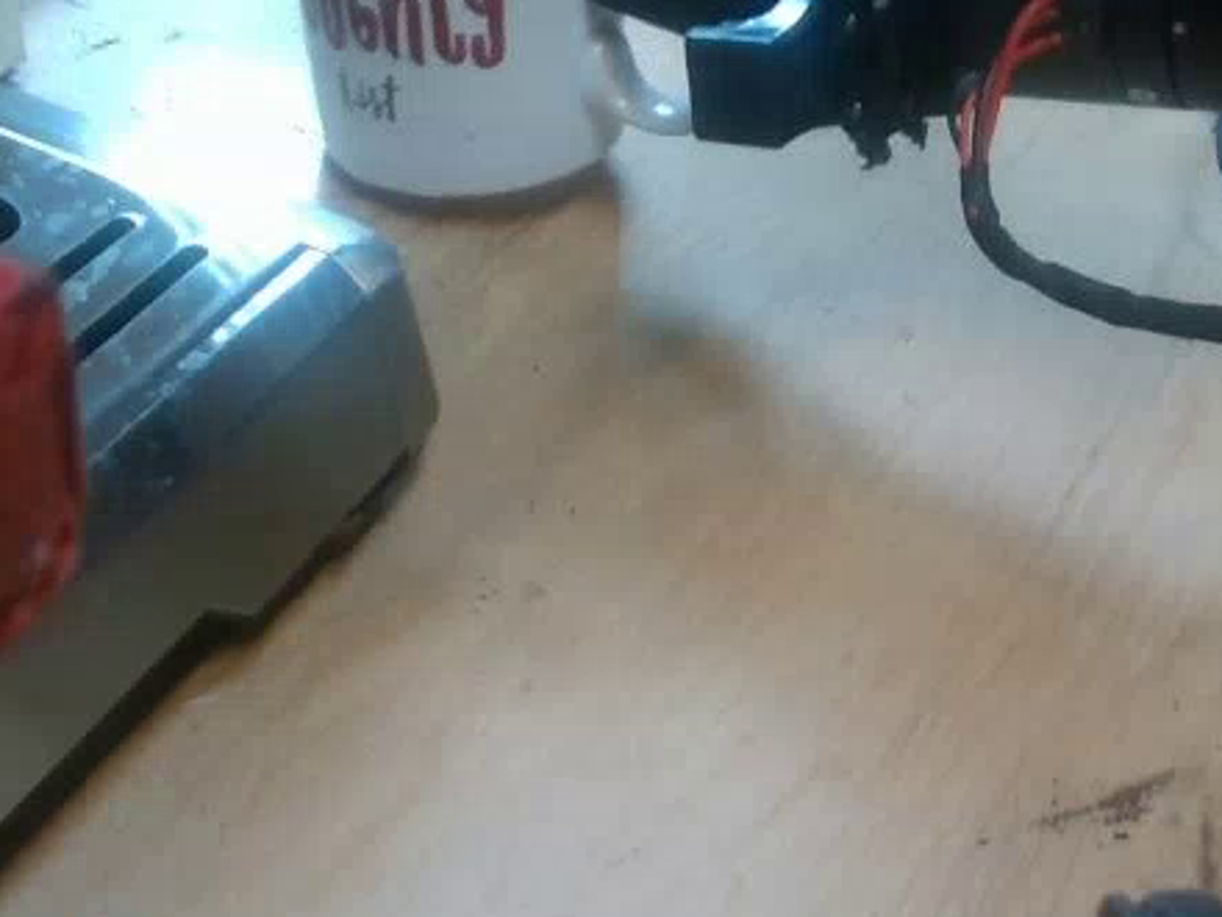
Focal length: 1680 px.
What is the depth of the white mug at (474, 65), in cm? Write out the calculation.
True span ≈ 7.8 cm
Edges: (312, 65), (637, 65)
Apparent span = 637 - 312 = 325 px
Depth = focal length * true span / apparent span = 1680 * 7.8 / 325 = 40.3 cm
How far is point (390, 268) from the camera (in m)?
0.33
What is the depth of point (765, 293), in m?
0.41
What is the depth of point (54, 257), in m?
0.29
